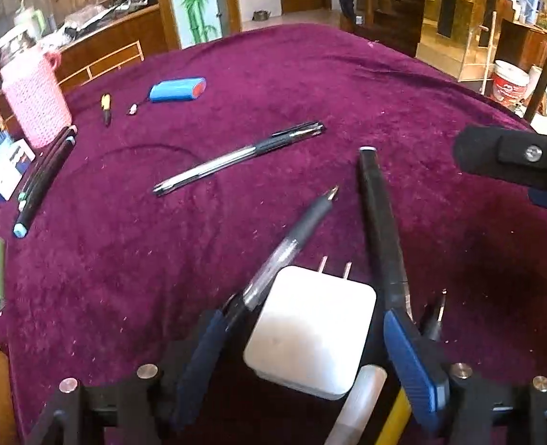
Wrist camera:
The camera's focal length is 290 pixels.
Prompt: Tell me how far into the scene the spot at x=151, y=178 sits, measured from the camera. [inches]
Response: About 9.0 in.

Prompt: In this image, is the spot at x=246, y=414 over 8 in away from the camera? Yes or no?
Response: no

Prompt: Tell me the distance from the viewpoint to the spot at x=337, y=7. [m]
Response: I'd estimate 3.589 m.

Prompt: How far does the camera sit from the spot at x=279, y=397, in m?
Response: About 0.115 m from the camera.

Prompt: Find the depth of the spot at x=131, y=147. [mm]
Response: Around 267 mm.

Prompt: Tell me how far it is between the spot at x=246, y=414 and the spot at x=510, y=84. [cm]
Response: Somewhere around 242.2 cm.

